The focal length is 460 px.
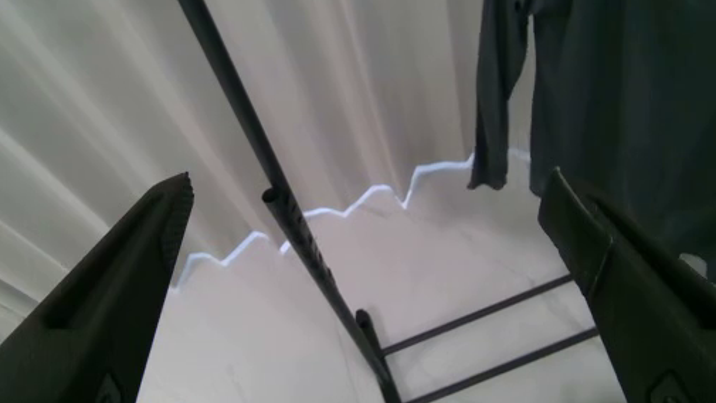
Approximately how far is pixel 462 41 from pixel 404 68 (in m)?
0.157

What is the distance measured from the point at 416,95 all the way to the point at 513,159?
0.403 metres

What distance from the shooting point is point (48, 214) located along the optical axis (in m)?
1.123

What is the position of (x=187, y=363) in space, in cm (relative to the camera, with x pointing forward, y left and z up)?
(125.9, 47.8, -45.7)

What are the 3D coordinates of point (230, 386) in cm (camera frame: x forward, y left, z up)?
(119.7, 33.9, -49.2)

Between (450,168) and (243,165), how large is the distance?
25.72 inches

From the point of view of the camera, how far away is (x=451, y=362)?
1.119 metres

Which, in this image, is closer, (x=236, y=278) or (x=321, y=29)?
(x=321, y=29)

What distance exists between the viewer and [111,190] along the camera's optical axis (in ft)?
3.777

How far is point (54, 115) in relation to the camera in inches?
38.36

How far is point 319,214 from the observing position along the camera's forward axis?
1489 mm

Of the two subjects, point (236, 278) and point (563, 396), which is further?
point (236, 278)

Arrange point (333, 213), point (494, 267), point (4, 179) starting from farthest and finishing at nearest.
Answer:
point (333, 213)
point (494, 267)
point (4, 179)

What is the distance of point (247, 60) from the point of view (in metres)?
1.050

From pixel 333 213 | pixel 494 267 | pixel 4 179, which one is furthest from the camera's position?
pixel 333 213

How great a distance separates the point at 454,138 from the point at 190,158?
30.36 inches

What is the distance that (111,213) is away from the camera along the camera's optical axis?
1180mm

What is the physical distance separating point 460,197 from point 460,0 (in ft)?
1.874

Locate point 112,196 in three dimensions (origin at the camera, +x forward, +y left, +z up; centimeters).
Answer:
(115.8, 64.1, 1.3)

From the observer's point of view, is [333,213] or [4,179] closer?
[4,179]

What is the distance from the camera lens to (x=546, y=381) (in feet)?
3.452

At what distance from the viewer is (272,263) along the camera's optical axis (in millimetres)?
1419

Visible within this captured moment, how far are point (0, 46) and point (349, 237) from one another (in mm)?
975
